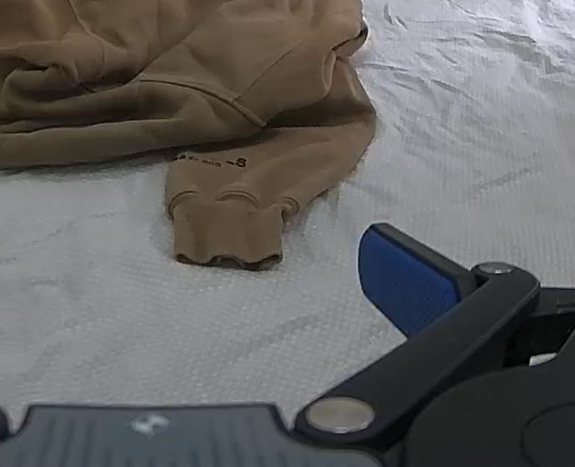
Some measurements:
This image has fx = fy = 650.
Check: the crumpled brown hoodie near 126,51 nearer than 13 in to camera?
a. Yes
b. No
b
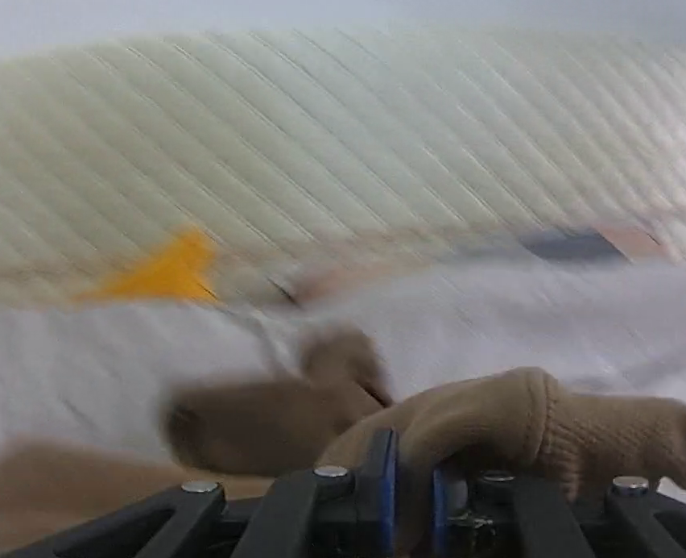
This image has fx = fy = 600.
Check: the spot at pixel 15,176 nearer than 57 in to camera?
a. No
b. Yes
b
